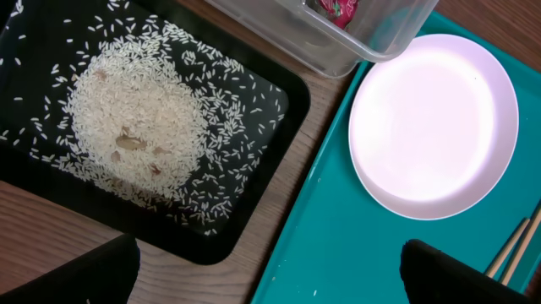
Tell me whether the black tray at <292, 127> is left or right of the end effector. Answer in a sentence.
In the photo, the black tray at <292, 127> is found to the right of the gripper.
What's the approach-axis offset to the black tray at <292, 127> from the fingertips? Answer in a sentence.
The along-axis distance from the fingertips to the black tray at <292, 127> works out to 17.5 centimeters.
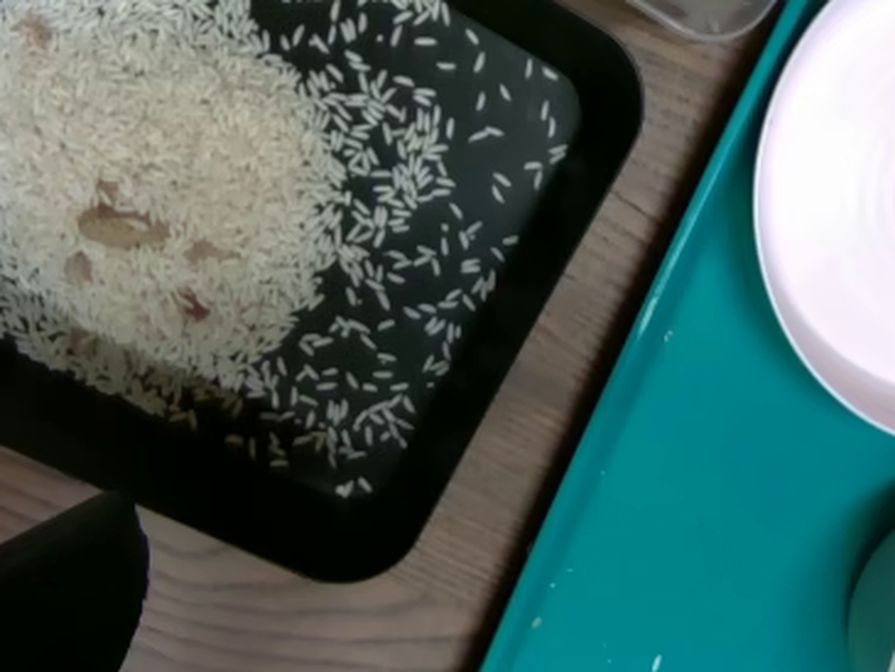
What's the approach-axis offset to the black tray at <557, 79> from the fingertips? Answer in a sentence.
The along-axis distance from the fingertips to the black tray at <557, 79> works out to 19.8 centimeters.
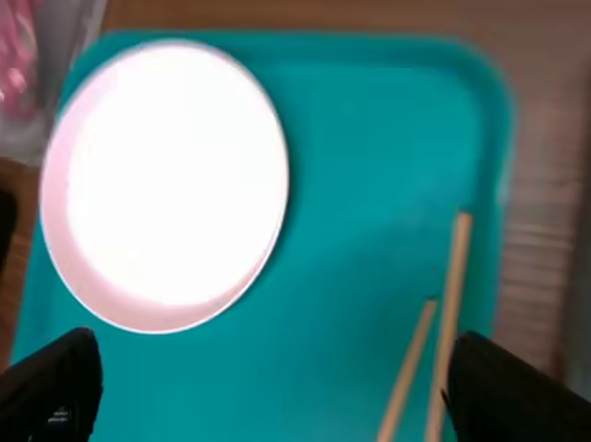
What's the approach-axis offset to the plate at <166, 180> from the fingertips? Answer in a sentence.
The along-axis distance from the fingertips to the plate works out to 20.3 centimeters.
